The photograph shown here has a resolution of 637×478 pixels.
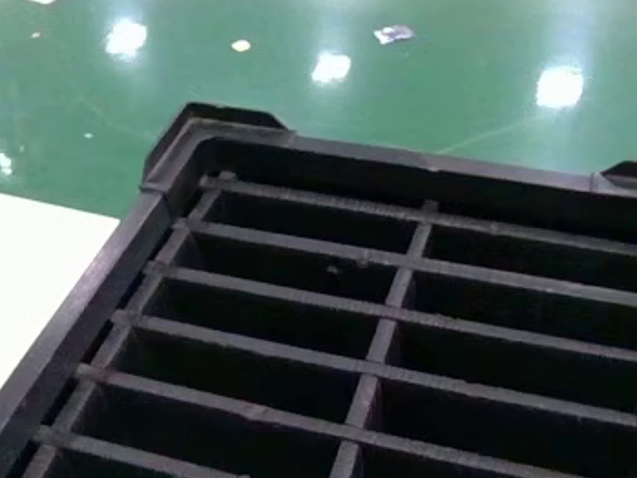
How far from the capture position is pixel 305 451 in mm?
340

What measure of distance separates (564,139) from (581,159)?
9.0 centimetres

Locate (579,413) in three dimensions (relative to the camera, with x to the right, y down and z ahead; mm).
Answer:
(126, 84, 332)

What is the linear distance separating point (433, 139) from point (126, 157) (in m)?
0.812

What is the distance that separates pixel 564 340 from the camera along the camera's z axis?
1.195ft

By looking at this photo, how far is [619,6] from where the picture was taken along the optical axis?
7.926 ft

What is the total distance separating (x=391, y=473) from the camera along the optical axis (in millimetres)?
331

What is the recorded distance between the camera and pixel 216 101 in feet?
6.958

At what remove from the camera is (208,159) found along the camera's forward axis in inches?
18.76

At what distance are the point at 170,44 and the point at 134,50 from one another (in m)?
0.115

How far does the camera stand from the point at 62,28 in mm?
2493

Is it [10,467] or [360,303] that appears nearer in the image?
[10,467]

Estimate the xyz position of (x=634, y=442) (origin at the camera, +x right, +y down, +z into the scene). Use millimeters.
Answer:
(150, 96, 324)

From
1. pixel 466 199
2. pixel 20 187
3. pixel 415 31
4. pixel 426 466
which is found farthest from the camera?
pixel 415 31

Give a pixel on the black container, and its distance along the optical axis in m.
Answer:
[20, 462], 0.338 m

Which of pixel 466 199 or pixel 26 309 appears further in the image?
pixel 26 309

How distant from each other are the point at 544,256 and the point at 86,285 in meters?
0.262

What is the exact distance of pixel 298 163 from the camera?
0.461 metres
